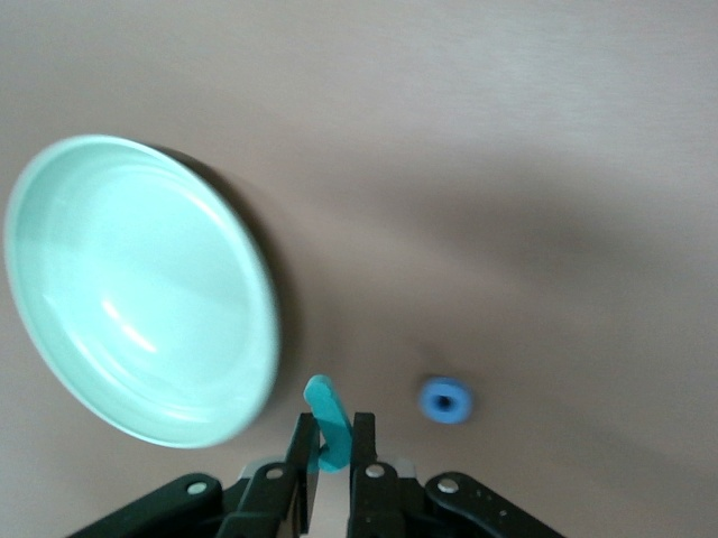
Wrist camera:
Query: Using depth, how far is point [572, 409] from the green plate seen at [135, 291]? Reply in plain English. It may not be in the frame, in which case answer N/A.
Result: roughly 10.8 in
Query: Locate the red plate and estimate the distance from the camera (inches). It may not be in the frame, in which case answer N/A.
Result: N/A
Query: Checking: how far is point [352, 103] from my camera right now? Reply in plain English.
Result: It's roughly 8.3 in from the lens.
